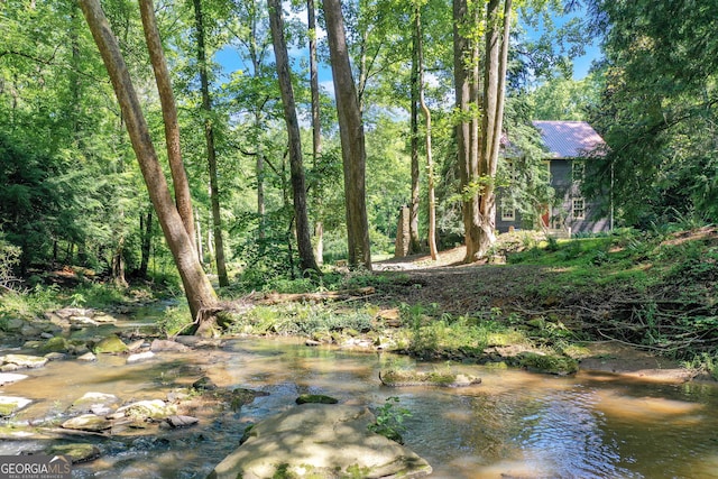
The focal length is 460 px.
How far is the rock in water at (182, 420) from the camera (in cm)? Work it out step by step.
Edge pixels: (166, 421), (199, 421)
Physical span ≈ 30.2 cm
Apparent span = 199 − 166 = 33 px
Depth = focal length × physical span / apparent span = 460 × 30.2 / 33 = 421.0 cm
